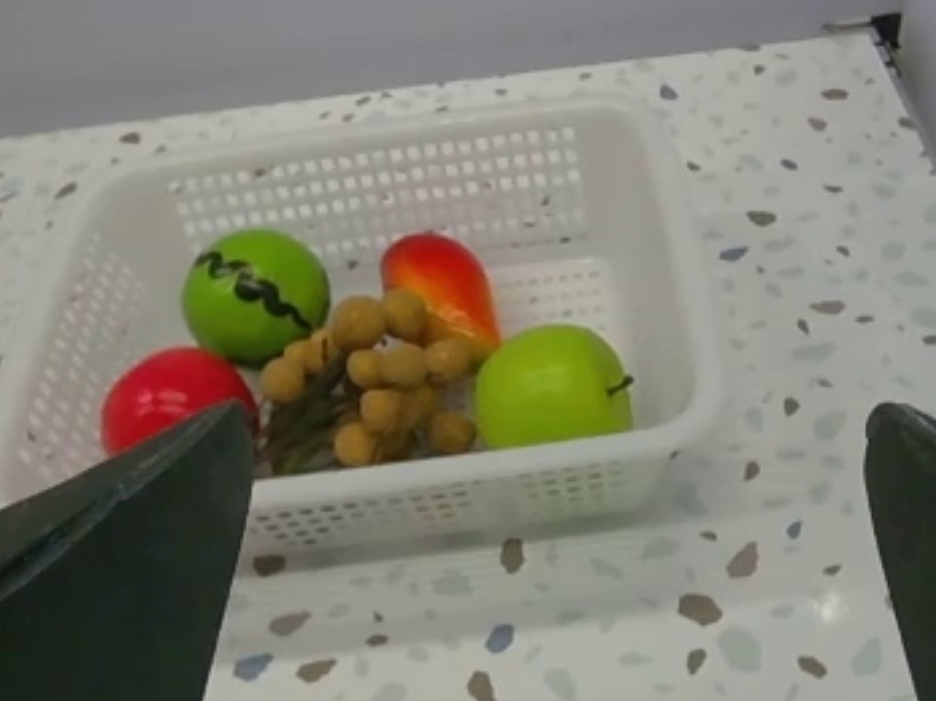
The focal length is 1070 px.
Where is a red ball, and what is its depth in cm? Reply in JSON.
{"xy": [174, 385], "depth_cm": 53.4}
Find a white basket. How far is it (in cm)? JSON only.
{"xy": [558, 190], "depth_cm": 65.6}
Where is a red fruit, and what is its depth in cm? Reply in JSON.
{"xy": [439, 269], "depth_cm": 60.6}
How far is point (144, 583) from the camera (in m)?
0.112
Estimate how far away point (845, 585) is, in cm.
50.8
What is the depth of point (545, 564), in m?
0.534
